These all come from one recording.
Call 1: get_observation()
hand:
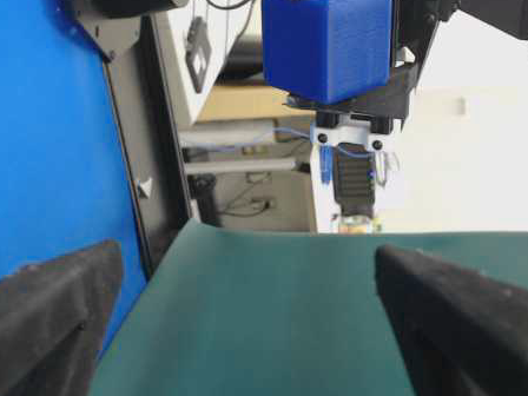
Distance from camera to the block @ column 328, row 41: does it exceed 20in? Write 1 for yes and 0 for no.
0

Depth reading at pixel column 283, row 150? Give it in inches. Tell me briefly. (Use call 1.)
About 112.4in from the camera.

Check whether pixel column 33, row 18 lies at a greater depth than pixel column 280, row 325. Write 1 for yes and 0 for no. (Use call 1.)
0

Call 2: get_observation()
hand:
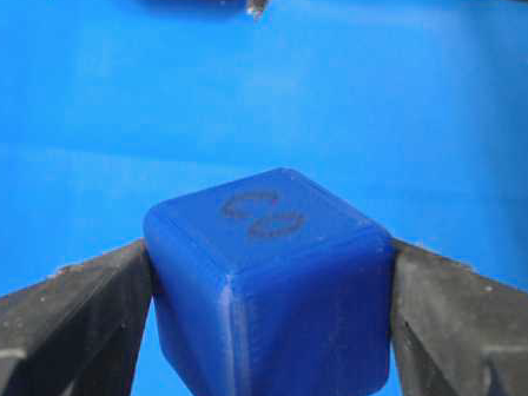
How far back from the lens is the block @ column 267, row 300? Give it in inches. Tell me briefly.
Approximately 5.5in.

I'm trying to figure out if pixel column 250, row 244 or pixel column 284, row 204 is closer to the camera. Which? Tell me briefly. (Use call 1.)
Pixel column 250, row 244 is closer.

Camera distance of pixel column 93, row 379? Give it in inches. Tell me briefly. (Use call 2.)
The camera is 5.0in from pixel column 93, row 379.

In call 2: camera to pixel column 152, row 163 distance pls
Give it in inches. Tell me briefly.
22.1in.

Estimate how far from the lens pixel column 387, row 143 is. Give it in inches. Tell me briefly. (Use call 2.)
Approximately 24.0in.

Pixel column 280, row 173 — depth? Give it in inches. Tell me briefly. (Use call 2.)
Depth: 7.1in.

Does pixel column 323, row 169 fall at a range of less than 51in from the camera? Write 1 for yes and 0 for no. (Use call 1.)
0

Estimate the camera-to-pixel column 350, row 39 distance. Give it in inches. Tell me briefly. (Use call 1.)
Estimated at 12.0in.

